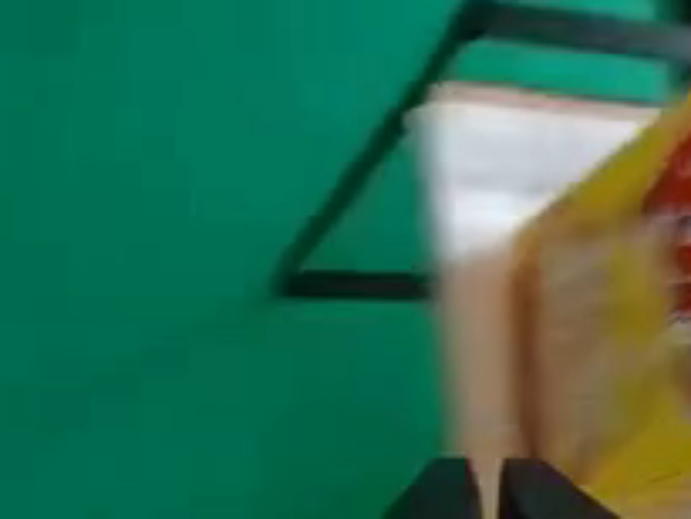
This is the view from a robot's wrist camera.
> What's the depth to the spot at (11, 395)? Give it in cm. Tell me briefly.
Close to 36.7 centimetres.
> Which has more distance from the camera: the spot at (527, 503) or the spot at (187, 433)? Answer in a sentence.
It's the spot at (187, 433).
> Taking depth into account, what's the distance between the spot at (601, 116) and the spot at (11, 395)? Give it in cm. Tell me briefly.
About 20.8 centimetres, straight-line.
> Which one's further back, the spot at (193, 513) or the spot at (601, 116)? Answer in a sentence.
The farther one is the spot at (193, 513).
> I'd like the distance from the camera to the spot at (402, 318). Give it in cm. Answer in a sentence.
It's 42.3 centimetres away.
> From the spot at (193, 513), how far is the spot at (187, 433)? Give it in cm. Tell me briefly.
~2.8 centimetres
> From the camera, how far is the spot at (25, 517)? Give it in cm. Answer in a sentence.
The spot at (25, 517) sits about 35.4 centimetres away.
